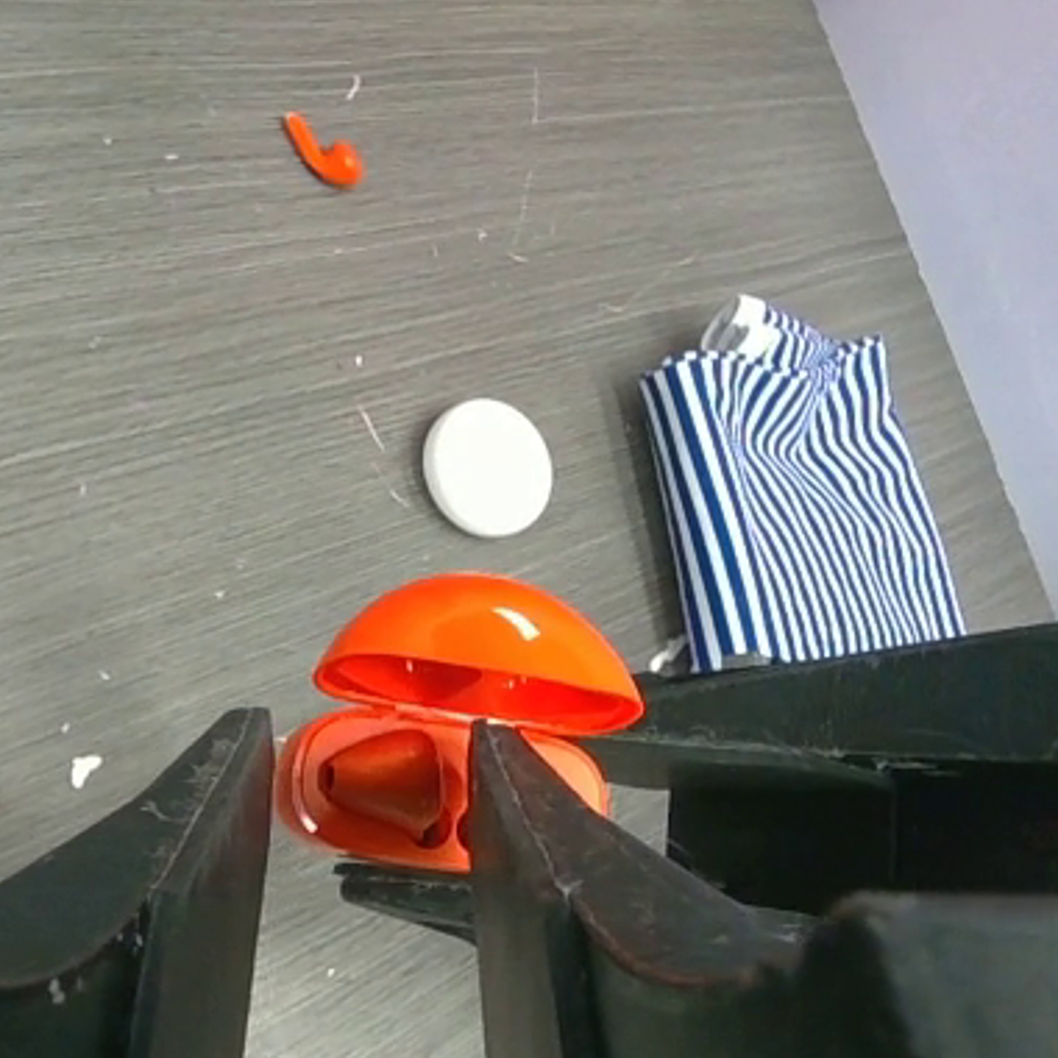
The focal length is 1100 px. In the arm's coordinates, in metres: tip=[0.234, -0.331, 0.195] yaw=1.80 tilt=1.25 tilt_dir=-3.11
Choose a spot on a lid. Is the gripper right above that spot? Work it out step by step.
Lid: pixel (480, 647)
Spot straight below the gripper: (36, 846)
Error right in the picture ≈ 0.010 m
Error up in the picture ≈ 0.011 m
Picture right, in the arm's axes = (cos(yaw), sin(yaw)) = (cos(1.80), sin(1.80)) = (-0.227, 0.974)
Picture up, in the arm's axes = (-sin(yaw), cos(yaw)) = (-0.974, -0.227)
Move = error right * picture right + error up * picture up = 0.010 * (-0.227, 0.974) + 0.011 * (-0.974, -0.227) = (-0.013, 0.007) m
Goal = tip + move = (0.234, -0.331) + (-0.013, 0.007) = (0.221, -0.324) m
Length of the move = sqrt((-0.013)^2 + 0.007^2) = 0.015 m
Lined up (within 0.02 m)? 0.015 < 0.02, so yes
